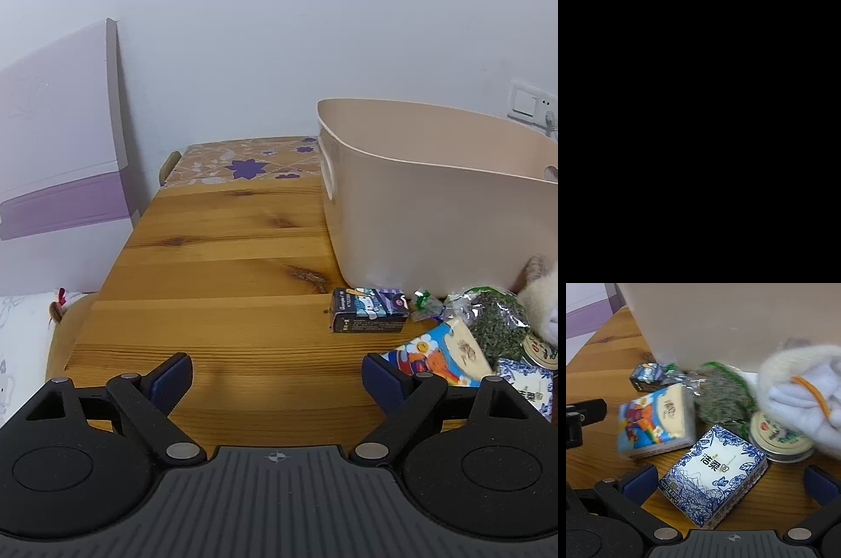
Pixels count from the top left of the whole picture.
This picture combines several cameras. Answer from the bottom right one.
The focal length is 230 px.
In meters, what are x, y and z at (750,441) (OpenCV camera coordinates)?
(0.034, 0.015, 0.164)

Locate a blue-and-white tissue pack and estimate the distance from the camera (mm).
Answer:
(713, 474), 129 mm

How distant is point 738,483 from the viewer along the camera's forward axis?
12.3 cm

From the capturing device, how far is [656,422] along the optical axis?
0.17 m

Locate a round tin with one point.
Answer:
[777,440]

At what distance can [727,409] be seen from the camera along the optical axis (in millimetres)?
161

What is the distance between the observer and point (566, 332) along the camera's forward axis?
2.159 ft

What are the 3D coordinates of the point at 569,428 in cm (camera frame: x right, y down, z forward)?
(-7.6, 0.5, 11.2)

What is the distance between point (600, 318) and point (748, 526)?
68.5 cm

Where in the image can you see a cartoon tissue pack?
(654,421)

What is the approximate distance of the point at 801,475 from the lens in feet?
0.49

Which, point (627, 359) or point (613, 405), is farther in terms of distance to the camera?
point (627, 359)

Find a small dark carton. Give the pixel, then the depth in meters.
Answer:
(646, 377), 0.221 meters

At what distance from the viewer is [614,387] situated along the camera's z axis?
265 mm

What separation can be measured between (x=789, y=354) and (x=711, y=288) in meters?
0.07

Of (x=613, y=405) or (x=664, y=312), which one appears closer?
(x=664, y=312)

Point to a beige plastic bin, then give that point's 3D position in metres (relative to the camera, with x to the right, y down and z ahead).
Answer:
(778, 304), at (0.050, -0.080, 0.136)

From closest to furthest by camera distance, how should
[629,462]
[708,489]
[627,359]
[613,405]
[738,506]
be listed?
[708,489] < [738,506] < [629,462] < [613,405] < [627,359]

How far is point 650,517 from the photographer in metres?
0.07

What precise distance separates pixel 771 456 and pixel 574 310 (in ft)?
2.46

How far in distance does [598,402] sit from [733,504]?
13.1 cm

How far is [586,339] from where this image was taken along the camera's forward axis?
661 millimetres
